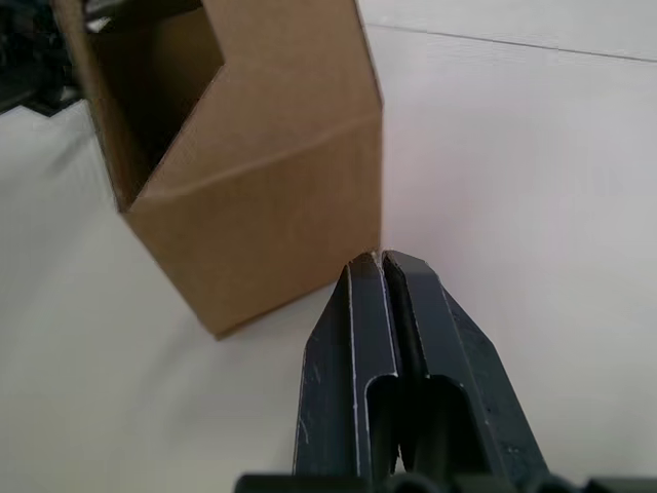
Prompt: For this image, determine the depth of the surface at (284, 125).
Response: 8.2 centimeters

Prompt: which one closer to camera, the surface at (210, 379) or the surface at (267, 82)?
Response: The surface at (267, 82)

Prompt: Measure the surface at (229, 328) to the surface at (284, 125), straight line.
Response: 6.1 centimeters

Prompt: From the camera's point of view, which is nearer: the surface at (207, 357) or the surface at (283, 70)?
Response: The surface at (283, 70)

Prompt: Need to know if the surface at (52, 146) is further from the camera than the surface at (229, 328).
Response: Yes

